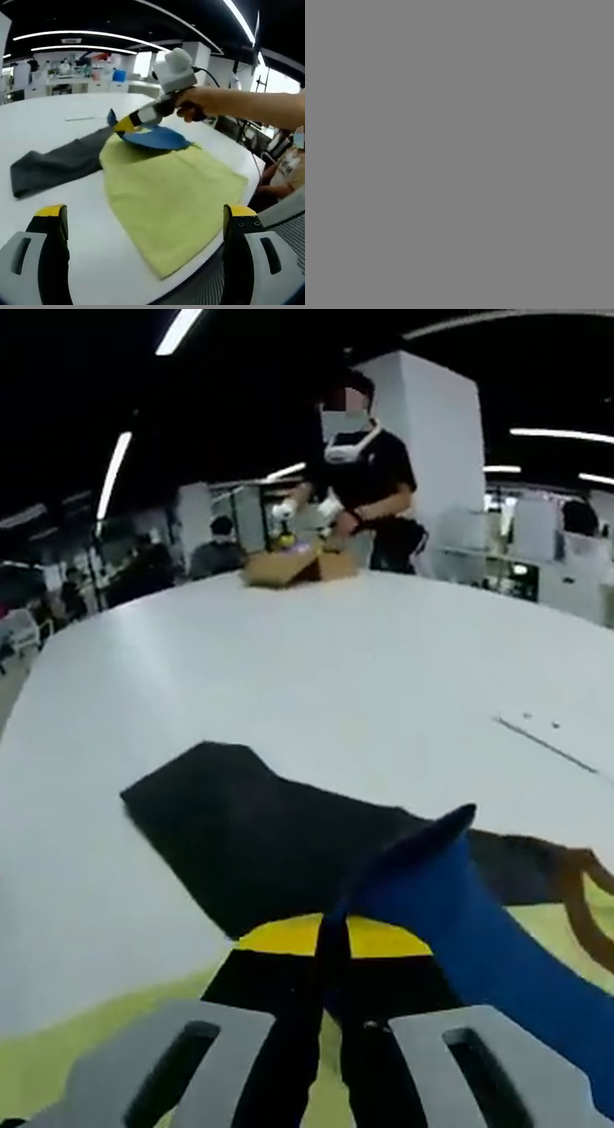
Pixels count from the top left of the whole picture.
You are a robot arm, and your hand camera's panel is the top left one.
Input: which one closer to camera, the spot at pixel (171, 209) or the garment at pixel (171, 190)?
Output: the spot at pixel (171, 209)
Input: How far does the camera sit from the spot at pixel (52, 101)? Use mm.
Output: I'd say 628 millimeters.
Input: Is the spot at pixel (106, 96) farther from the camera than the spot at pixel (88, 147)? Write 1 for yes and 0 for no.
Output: 1
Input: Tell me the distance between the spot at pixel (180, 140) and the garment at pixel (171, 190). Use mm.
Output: Close to 229 millimeters.
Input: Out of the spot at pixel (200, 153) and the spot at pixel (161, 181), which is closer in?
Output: The nearer one is the spot at pixel (161, 181).
